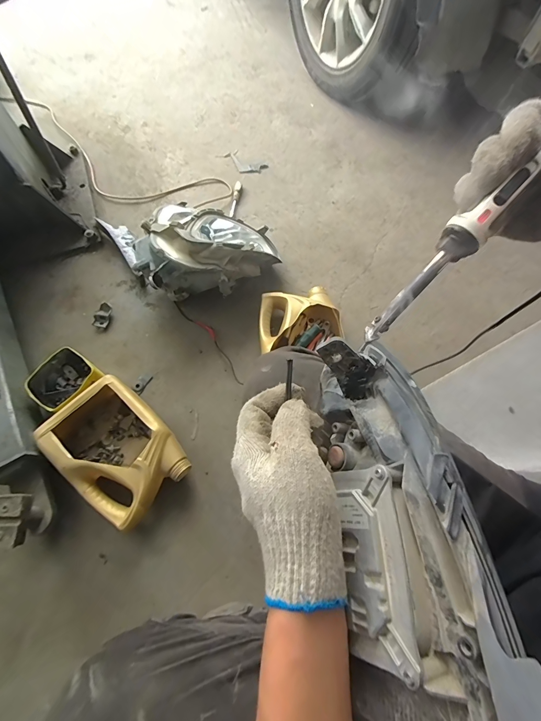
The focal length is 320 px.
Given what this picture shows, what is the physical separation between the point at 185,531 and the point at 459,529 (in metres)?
0.620

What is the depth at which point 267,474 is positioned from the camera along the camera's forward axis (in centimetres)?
21.1

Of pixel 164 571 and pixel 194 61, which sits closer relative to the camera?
pixel 164 571

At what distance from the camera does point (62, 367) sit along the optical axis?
81.2cm

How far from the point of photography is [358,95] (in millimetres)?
1193

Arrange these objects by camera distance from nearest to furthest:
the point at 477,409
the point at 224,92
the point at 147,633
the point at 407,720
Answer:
1. the point at 407,720
2. the point at 147,633
3. the point at 477,409
4. the point at 224,92

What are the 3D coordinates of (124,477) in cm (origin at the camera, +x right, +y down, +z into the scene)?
(-29.6, 23.8, 64.8)

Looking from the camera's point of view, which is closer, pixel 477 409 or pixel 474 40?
pixel 477 409

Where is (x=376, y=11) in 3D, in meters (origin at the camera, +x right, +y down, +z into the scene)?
(0.336, -1.108, 1.015)

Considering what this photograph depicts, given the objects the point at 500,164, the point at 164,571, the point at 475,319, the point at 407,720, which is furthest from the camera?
the point at 475,319

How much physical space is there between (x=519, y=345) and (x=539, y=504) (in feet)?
2.064

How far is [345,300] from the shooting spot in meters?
0.908

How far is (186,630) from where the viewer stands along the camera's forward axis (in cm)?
32.0

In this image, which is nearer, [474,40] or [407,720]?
[407,720]

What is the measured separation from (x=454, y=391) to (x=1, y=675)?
107.7 cm

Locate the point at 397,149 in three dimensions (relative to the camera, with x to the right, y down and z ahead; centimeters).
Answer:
(46.1, -76.3, 115.6)

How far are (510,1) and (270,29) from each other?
1.027m

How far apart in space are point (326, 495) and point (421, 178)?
47.32 inches

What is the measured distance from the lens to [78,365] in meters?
0.810

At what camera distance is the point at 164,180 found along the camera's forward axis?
1.143 metres

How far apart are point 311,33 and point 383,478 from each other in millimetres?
1710

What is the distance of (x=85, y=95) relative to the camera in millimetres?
1369

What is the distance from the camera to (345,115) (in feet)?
4.017
